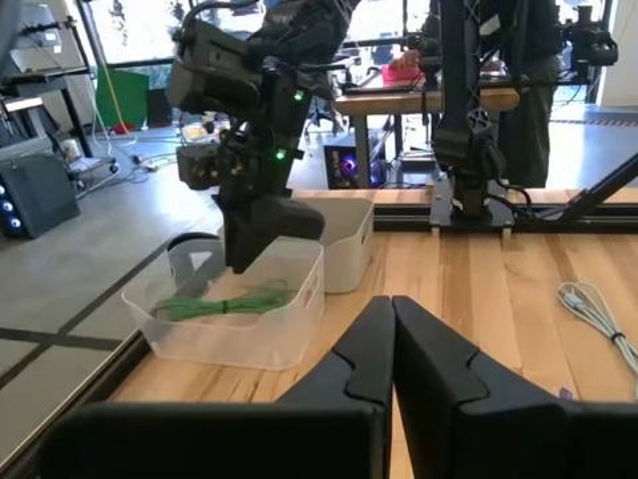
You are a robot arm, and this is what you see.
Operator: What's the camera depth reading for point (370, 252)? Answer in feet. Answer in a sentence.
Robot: Point (370, 252) has a depth from the camera of 2.0 feet.
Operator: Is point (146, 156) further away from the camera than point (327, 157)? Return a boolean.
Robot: true
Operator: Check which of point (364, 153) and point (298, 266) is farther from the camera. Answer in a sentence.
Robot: For point (364, 153) versus point (298, 266), the deeper object is point (364, 153).
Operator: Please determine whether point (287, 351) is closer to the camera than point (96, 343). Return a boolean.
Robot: true
